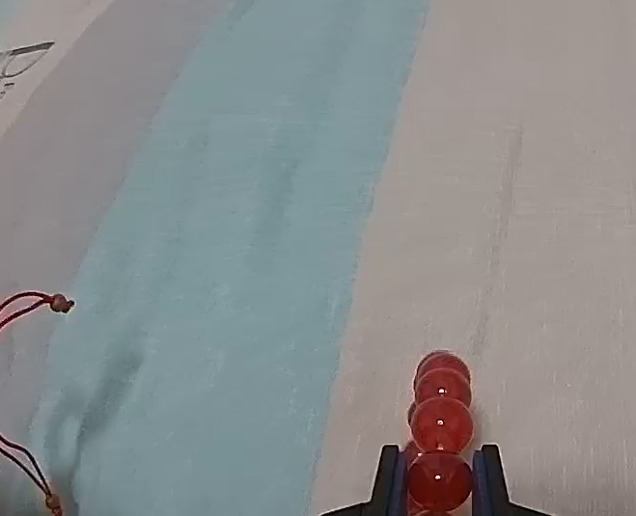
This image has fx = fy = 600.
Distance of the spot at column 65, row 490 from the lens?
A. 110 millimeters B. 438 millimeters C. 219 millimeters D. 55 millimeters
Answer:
C
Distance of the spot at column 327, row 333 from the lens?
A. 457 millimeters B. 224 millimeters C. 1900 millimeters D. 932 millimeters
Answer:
B
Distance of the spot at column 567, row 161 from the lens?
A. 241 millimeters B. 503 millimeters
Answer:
A
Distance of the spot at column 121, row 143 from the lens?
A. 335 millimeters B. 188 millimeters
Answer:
A
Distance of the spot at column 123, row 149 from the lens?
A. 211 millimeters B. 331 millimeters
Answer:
B
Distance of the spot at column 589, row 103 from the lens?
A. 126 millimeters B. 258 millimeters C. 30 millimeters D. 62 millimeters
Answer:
B
